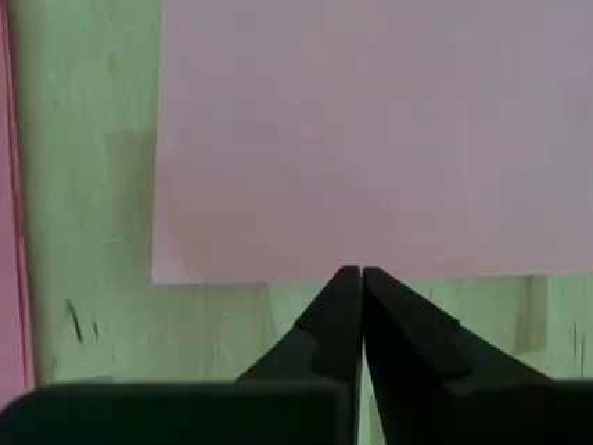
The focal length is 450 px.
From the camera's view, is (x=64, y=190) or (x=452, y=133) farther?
(x=452, y=133)

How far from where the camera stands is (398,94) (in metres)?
0.172

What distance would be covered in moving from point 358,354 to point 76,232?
0.392 ft

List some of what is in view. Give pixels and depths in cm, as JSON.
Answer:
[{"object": "paler pink sheet", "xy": [462, 119], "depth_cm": 17.9}]

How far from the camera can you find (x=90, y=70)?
14.8 cm

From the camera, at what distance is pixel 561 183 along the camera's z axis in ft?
0.635

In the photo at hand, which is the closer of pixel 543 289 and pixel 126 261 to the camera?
pixel 126 261

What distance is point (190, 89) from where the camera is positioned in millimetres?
155

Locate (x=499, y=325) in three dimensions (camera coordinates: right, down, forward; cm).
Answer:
(9.0, 4.6, 19.6)

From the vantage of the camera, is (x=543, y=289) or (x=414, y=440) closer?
(x=414, y=440)

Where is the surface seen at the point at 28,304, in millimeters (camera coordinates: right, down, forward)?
(-88, 27, 152)

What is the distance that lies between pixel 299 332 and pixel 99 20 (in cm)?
12.8

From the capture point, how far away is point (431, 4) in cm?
17.1

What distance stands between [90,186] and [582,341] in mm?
223

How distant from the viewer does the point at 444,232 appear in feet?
0.603

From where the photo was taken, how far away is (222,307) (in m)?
0.167

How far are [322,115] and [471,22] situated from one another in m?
0.073

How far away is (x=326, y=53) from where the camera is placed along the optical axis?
16.4 cm
